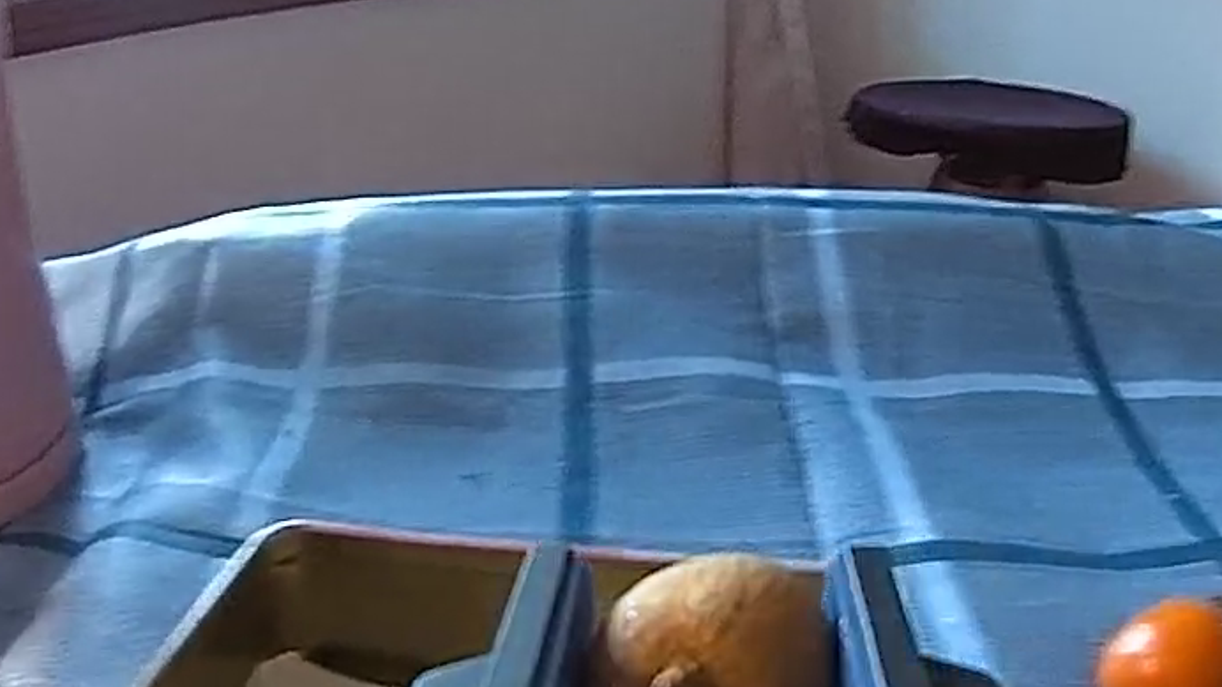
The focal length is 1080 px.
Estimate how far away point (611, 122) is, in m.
2.080
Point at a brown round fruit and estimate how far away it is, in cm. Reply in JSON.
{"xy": [709, 664], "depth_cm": 10.2}
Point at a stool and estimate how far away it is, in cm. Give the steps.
Location: (984, 131)
Edge pixels: (842, 120), (1129, 156)
Apparent size = √((1129 − 842)² + (156 − 120)²) = 289 px
Actual size ≈ 58.5 cm
Depth = focal length × actual size ÷ apparent size = 1080 × 58.5 ÷ 289 = 218.6 cm
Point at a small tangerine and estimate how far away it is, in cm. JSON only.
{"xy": [1168, 670], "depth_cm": 22.6}
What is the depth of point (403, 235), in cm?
44.0
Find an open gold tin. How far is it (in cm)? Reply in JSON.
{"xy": [244, 636], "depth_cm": 22.6}
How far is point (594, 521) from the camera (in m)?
0.333
